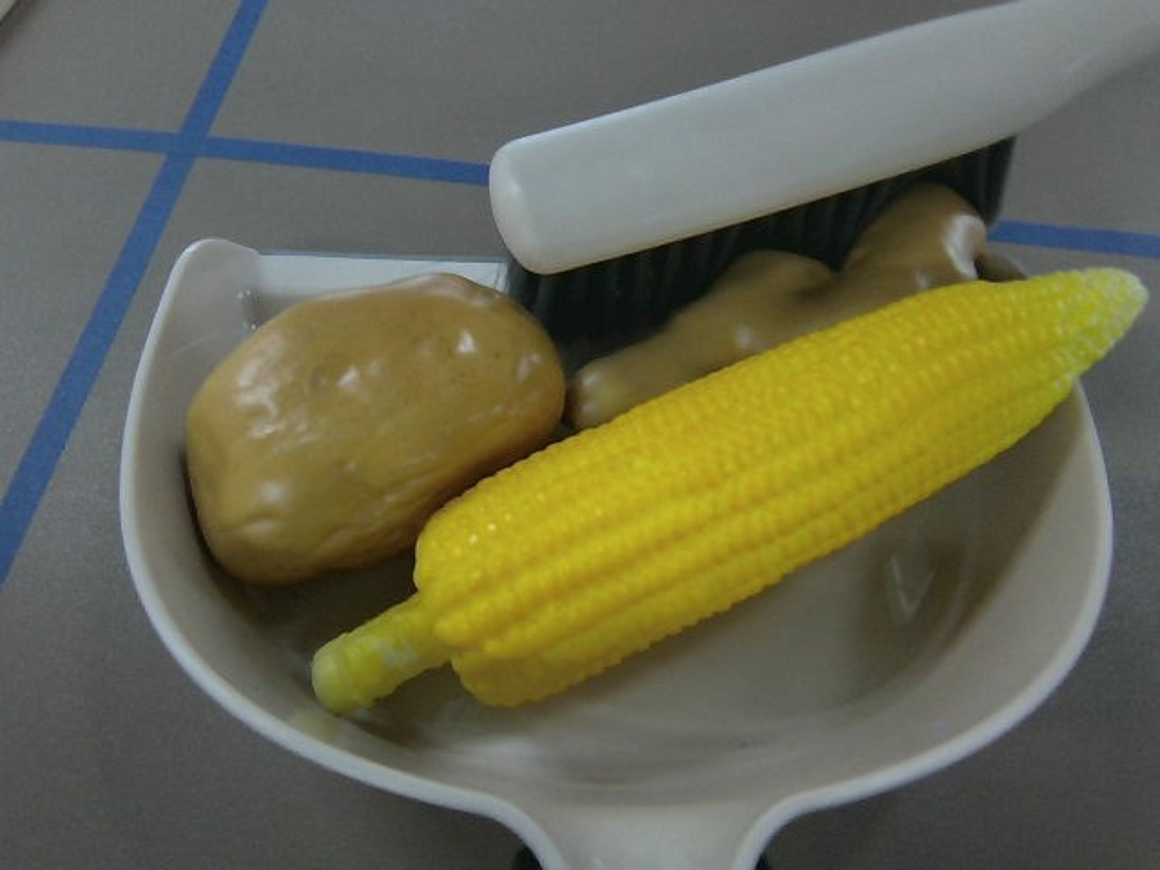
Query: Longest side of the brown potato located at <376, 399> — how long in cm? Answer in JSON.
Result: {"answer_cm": 9}
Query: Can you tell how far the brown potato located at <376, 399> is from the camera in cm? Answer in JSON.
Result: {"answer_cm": 18}
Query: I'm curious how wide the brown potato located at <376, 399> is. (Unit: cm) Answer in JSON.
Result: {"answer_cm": 6}
